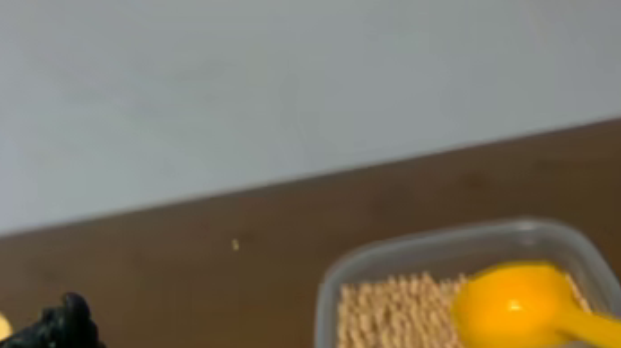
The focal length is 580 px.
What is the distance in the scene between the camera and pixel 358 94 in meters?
0.610

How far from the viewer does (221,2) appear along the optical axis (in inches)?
22.82

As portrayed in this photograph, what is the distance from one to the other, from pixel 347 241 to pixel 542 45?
0.939 feet

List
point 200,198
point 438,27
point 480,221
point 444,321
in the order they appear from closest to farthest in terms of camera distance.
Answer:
point 444,321 → point 480,221 → point 438,27 → point 200,198

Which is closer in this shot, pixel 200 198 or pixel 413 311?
pixel 413 311

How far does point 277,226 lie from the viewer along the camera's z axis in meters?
0.577

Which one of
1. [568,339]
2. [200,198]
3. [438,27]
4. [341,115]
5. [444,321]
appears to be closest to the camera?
[568,339]

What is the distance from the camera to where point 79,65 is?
2.029ft

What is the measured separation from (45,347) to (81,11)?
22.37 inches

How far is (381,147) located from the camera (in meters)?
0.635

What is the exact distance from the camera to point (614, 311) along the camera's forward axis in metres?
0.268

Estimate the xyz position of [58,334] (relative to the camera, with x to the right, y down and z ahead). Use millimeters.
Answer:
(-38, 24, 94)

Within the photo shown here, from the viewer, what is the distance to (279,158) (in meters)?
0.649

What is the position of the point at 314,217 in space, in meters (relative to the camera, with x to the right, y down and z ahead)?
(0.006, 0.042, 0.572)

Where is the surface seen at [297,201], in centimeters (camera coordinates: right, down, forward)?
(-1.2, 2.8, 61.3)

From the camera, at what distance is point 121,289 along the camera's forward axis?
0.546 m

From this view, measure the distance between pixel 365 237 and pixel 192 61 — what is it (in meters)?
0.256

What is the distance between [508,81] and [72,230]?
19.99 inches

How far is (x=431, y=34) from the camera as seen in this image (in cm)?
57.7

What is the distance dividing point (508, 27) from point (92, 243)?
48.9cm

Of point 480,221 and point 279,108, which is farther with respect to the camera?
point 279,108

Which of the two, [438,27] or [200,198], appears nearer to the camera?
[438,27]

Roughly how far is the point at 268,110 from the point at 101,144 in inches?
7.32
